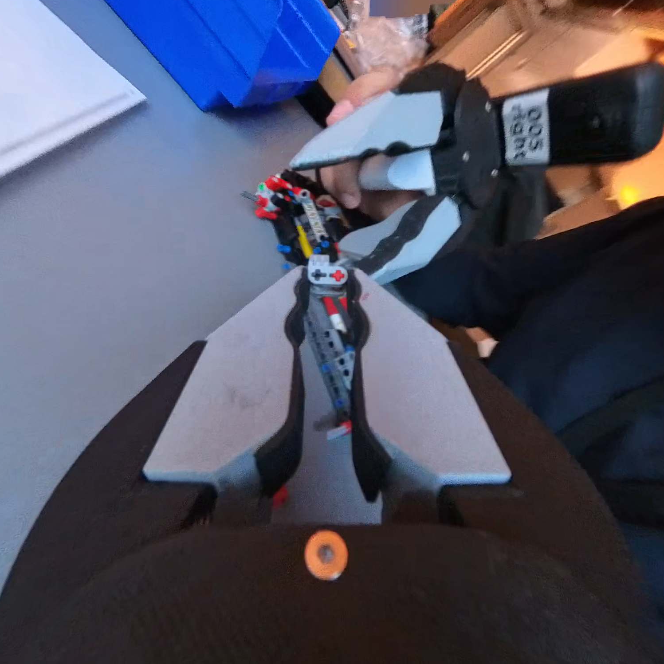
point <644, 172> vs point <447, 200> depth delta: 400 centimetres
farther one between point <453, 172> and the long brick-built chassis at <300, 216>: The long brick-built chassis at <300, 216>
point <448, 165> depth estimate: 21 centimetres
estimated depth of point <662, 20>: 320 centimetres
